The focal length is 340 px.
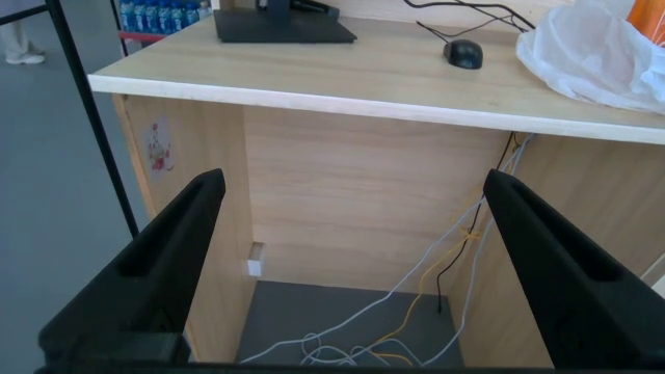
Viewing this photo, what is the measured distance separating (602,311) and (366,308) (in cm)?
117.0

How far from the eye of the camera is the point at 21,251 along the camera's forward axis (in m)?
1.393

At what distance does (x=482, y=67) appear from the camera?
51.1 cm

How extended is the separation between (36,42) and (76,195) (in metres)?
1.671

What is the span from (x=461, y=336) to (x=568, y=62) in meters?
0.948

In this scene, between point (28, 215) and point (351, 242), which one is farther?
point (28, 215)

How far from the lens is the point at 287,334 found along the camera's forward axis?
1110 millimetres

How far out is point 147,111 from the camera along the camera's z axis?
0.442 metres

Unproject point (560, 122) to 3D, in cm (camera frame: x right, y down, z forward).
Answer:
(24.8, -7.9, 36.8)

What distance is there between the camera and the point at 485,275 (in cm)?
99.1

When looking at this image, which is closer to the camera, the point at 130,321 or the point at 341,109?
the point at 130,321

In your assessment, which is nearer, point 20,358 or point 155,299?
point 155,299

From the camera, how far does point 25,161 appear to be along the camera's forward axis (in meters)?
1.721

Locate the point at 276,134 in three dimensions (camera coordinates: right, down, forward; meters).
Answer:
(-0.142, -0.157, 0.892)

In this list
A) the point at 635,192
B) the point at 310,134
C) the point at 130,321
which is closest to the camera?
the point at 130,321

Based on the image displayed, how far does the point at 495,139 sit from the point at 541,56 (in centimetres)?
43.2

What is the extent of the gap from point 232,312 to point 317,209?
15.13 inches

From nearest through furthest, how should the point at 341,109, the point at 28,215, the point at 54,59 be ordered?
the point at 341,109
the point at 28,215
the point at 54,59

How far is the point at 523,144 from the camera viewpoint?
0.831 meters

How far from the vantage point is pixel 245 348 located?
107.1 centimetres

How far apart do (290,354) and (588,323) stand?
1.114 meters

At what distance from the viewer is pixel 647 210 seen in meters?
0.525

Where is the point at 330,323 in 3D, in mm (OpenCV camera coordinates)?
(-2, 430, 1143)
